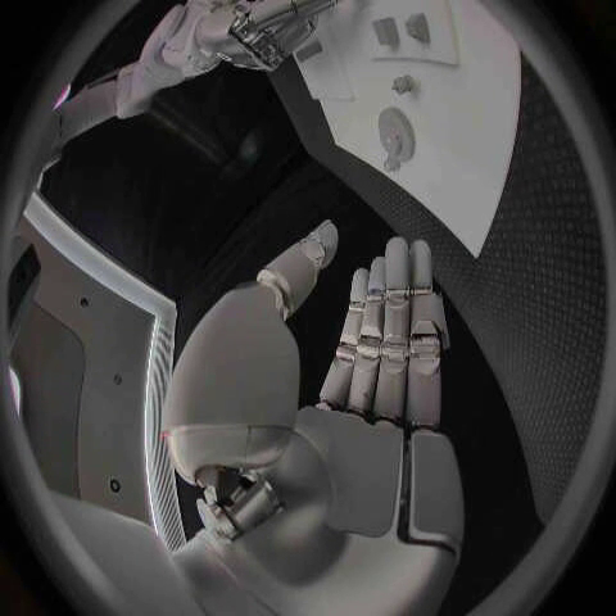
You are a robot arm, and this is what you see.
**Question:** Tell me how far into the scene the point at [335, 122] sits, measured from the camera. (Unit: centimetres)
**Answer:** 30.4

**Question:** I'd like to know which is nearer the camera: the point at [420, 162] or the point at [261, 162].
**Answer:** point at [420, 162]

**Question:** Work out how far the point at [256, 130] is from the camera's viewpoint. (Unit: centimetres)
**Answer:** 63.1

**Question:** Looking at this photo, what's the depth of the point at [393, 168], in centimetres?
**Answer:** 20.8

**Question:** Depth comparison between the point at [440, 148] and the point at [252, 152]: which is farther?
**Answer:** point at [252, 152]

